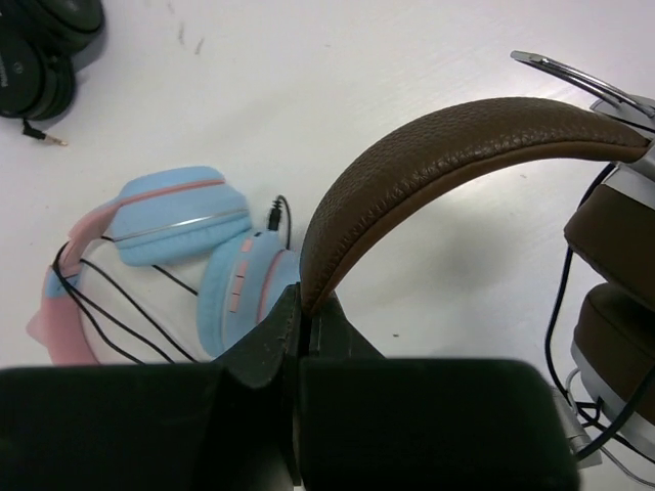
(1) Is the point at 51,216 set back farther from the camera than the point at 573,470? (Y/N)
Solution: Y
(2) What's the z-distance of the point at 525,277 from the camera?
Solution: 11.5 inches
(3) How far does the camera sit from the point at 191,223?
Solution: 9.4 inches
